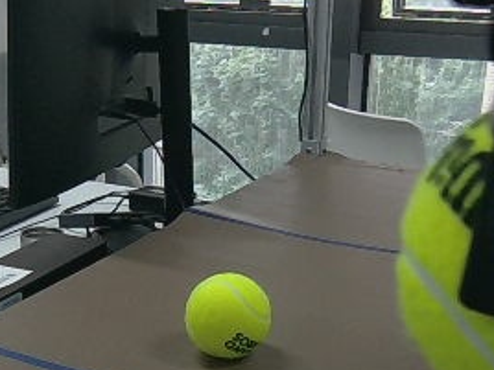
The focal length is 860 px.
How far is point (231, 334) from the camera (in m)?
0.66
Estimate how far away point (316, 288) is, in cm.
83.2
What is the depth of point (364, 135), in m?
2.04
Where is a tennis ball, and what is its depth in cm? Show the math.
Pixel: (225, 315)
Edges: (185, 315), (270, 315)
Apparent size = 270 − 185 = 85 px
True size ≈ 6.7 cm
Distance = focal length × true size ÷ apparent size = 860 × 6.7 ÷ 85 = 67.8 cm
